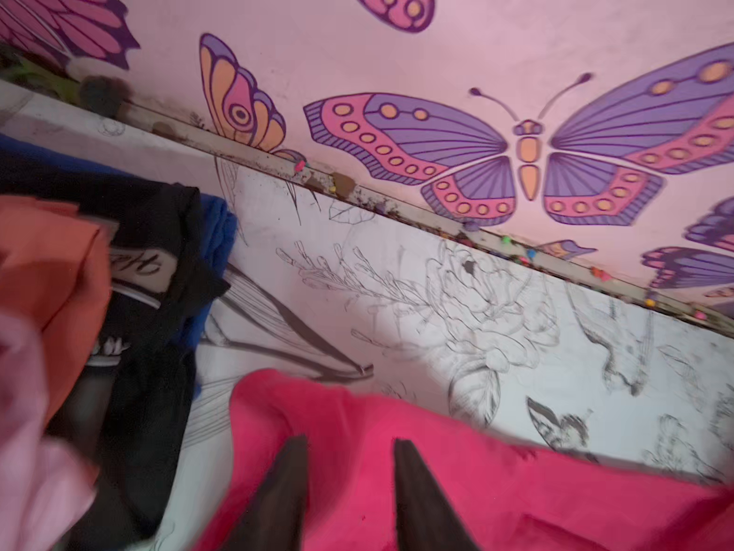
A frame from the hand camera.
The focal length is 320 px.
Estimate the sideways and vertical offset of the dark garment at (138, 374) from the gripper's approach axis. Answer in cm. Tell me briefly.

It's 12.2 centimetres to the left and 4.1 centimetres down.

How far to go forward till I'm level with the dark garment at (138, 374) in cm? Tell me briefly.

It's 7.6 centimetres.

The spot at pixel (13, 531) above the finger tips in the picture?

No.

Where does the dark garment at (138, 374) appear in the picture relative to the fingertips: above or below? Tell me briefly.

The dark garment at (138, 374) appears above the fingertips in the picture.

